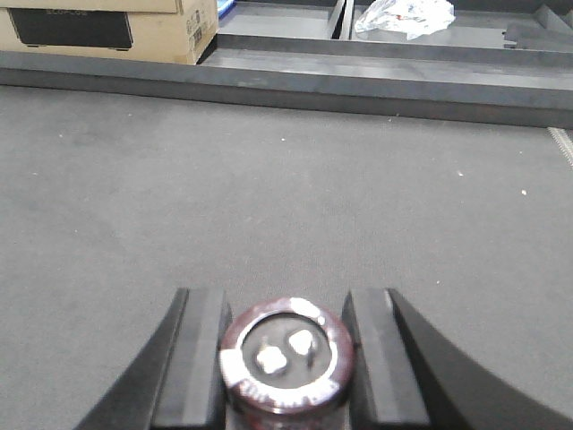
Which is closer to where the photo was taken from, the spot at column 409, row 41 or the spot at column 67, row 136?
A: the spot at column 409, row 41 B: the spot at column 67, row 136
B
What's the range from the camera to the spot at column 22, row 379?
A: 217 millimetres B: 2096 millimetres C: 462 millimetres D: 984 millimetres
C
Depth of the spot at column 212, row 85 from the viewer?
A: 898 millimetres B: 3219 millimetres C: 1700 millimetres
A
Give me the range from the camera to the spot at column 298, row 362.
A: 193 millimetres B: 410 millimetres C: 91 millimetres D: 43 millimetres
C
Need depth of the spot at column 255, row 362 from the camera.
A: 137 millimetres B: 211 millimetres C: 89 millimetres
C
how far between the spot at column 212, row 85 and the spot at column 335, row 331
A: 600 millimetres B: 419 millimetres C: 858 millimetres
C
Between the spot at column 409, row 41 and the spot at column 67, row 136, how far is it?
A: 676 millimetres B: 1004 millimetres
B
